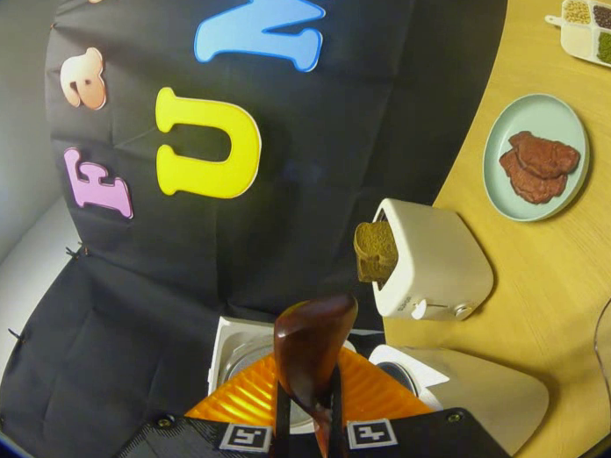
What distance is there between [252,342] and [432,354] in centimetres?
24.6

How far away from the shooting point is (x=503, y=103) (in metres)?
0.36

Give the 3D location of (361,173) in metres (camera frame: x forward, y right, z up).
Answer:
(0.621, 0.126, 0.142)

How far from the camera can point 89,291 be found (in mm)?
938

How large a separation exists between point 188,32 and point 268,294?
88.8 cm

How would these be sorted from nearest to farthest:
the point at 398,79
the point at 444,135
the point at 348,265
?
the point at 398,79 < the point at 444,135 < the point at 348,265

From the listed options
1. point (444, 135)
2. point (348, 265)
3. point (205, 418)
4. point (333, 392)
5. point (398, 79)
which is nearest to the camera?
point (205, 418)

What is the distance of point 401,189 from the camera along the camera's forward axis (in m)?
0.63

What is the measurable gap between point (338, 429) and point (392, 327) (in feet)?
2.46

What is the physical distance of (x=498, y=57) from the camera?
0.35 metres

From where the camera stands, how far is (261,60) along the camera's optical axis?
18.85 inches

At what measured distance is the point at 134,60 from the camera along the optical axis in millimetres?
488

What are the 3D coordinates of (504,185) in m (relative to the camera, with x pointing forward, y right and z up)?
(0.354, 0.307, 0.075)

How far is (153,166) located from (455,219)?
0.74 metres

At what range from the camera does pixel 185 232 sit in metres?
0.81

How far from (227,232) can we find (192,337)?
0.56 m

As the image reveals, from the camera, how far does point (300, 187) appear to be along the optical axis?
26.18 inches

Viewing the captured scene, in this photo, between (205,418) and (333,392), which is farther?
(333,392)

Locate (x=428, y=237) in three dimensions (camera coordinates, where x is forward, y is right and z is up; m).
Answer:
(0.395, 0.184, -0.015)

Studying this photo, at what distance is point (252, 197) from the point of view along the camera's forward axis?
2.304ft

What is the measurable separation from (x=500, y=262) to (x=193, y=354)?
3.339ft
